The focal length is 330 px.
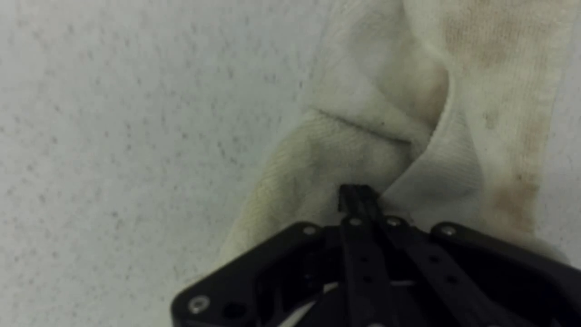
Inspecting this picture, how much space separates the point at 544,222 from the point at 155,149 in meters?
0.223

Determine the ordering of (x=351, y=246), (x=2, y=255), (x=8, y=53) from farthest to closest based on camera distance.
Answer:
1. (x=2, y=255)
2. (x=8, y=53)
3. (x=351, y=246)

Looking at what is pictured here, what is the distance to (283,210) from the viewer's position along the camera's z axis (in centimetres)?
15.8

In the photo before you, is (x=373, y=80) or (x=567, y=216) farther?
(x=567, y=216)

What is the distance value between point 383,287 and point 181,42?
0.392 ft

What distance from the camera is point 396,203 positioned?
162 mm

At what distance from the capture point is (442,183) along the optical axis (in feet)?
0.519

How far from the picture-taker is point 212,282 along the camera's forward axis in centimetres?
9.4

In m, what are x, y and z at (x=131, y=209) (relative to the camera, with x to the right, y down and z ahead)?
(-0.073, 0.021, 0.152)

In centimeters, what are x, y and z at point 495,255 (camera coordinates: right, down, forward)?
(6.5, 2.9, 10.5)

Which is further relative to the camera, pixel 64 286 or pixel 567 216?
pixel 567 216

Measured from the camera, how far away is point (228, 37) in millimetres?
140

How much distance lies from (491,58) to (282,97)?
0.100 meters

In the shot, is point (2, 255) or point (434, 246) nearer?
point (434, 246)

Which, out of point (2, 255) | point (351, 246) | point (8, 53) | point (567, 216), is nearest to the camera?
point (351, 246)

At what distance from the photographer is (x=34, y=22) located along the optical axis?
0.416 feet

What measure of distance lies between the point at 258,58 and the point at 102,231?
0.347ft

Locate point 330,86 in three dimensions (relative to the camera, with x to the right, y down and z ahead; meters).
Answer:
(0.017, -0.035, 0.150)

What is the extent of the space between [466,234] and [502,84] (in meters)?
0.085

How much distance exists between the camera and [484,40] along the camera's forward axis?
6.04 inches

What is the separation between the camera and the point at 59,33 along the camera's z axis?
0.129 meters

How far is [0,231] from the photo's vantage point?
0.476 feet

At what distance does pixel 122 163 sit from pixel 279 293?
0.298ft
